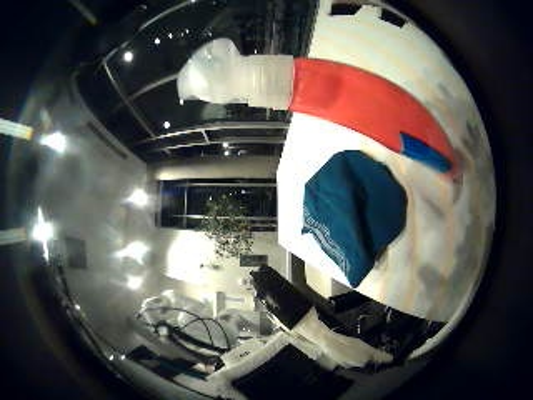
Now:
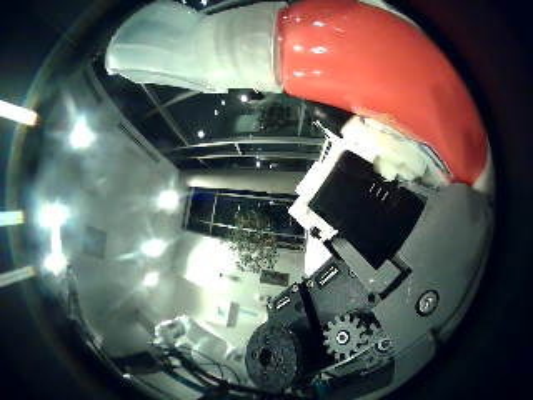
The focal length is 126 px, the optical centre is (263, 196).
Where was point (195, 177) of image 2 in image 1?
[163, 170]
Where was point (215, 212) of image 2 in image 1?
[187, 204]
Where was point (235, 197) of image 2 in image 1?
[206, 187]
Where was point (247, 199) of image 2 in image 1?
[218, 187]
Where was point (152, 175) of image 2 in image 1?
[121, 173]
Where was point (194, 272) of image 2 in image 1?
[174, 267]
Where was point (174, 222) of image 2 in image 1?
[148, 220]
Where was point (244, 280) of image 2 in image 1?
[224, 268]
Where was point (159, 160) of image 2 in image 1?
[126, 156]
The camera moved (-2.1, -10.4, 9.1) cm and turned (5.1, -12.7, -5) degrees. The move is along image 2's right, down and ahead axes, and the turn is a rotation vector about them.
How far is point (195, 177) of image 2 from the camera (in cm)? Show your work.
Match in image 1: (163, 170)
Lens distortion: too large to triangulate
Depth by eye ≈ 343.6 cm
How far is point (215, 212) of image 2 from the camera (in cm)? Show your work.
Match in image 1: (187, 204)
Lens distortion: too large to triangulate
Depth by eye ≈ 404.2 cm
